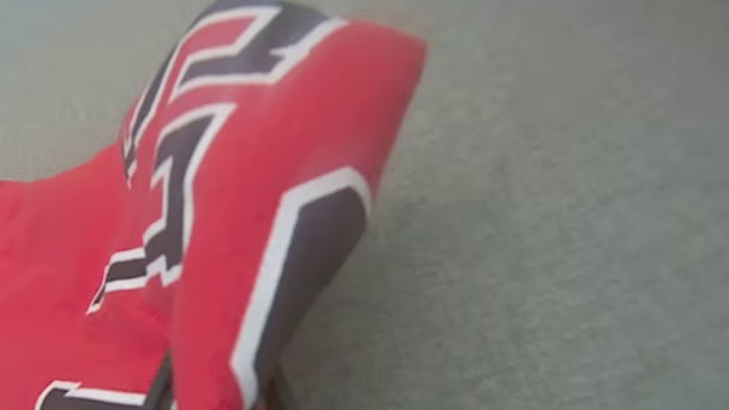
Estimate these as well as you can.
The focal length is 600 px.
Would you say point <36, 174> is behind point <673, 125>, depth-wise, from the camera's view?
yes

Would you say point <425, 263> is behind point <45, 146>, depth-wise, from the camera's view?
no

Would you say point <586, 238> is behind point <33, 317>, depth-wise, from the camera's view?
no

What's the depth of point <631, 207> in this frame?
The camera sees point <631, 207> at a depth of 0.134 meters.

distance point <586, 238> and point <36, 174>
The distance from point <586, 238> to point <36, 174> is 0.217 meters.

